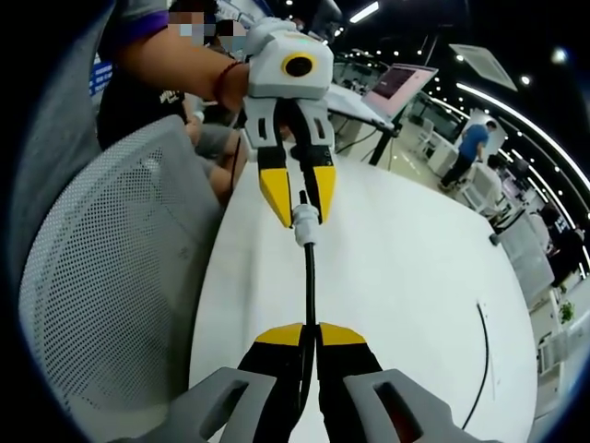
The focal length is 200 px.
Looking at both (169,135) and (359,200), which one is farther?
(359,200)

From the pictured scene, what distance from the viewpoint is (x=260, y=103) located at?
0.163 m

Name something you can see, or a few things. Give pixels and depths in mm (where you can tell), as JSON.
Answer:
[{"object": "cable", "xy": [311, 281]}, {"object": "gland", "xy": [304, 221], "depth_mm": 153}]

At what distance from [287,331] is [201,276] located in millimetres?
205

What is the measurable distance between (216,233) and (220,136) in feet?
2.725

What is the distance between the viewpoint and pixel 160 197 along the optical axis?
18.5 centimetres

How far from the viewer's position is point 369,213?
0.403 meters

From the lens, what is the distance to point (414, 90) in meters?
0.371

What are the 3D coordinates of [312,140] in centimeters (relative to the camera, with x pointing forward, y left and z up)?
(17.1, -0.8, 8.5)

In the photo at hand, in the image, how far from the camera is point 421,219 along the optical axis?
462 millimetres

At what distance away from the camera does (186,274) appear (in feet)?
0.717

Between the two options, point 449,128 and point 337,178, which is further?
point 449,128

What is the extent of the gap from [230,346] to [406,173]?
10.492 ft

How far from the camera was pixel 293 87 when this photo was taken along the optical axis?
152mm

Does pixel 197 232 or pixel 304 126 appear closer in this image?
pixel 304 126

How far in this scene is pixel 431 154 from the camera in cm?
322.3

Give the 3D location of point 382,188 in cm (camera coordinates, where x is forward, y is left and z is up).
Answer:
(49.8, -21.5, 11.5)

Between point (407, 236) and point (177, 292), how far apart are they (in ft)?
1.426
